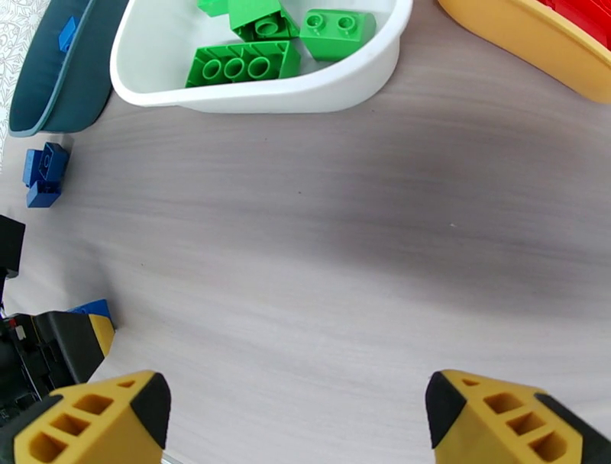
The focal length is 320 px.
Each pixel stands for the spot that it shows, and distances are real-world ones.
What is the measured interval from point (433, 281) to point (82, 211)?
0.286m

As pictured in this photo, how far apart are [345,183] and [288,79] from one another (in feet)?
0.234

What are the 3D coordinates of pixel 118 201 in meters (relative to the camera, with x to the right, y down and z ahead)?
(-0.145, -0.026, 0.221)

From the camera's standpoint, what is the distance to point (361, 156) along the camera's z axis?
0.522 ft

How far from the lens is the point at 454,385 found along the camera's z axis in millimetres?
76

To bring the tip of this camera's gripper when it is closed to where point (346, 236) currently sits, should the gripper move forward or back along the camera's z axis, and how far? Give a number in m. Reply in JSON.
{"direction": "forward", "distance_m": 0.074}

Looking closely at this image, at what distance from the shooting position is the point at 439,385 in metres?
0.084

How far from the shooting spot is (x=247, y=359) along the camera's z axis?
0.616 feet

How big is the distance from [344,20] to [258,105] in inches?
2.38

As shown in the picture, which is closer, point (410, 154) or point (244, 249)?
point (410, 154)

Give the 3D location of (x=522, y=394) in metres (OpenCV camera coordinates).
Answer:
(0.060, 0.044, 0.063)

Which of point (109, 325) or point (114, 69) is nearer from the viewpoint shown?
point (114, 69)

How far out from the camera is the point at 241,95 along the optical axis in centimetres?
10.9

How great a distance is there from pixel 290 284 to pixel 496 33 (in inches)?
6.91

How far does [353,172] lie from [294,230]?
4.4 cm

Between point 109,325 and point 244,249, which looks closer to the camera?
point 244,249

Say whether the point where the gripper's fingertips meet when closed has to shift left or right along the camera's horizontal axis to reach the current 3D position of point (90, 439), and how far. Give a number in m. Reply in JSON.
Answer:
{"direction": "left", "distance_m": 0.050}

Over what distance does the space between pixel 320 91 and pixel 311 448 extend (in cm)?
20.4

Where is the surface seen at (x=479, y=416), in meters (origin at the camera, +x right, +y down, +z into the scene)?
(0.043, 0.044, 0.060)

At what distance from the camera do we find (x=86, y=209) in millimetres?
239

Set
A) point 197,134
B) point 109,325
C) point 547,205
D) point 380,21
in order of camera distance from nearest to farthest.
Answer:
point 547,205
point 380,21
point 197,134
point 109,325

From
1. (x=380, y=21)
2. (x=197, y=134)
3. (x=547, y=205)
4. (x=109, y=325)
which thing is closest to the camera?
(x=547, y=205)

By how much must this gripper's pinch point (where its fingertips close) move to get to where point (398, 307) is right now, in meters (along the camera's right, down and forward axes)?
(0.046, -0.012, 0.067)

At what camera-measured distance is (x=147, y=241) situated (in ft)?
0.693

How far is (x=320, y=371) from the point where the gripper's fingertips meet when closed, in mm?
87

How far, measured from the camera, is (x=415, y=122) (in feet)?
0.487

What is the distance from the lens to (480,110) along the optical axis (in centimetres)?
13.6
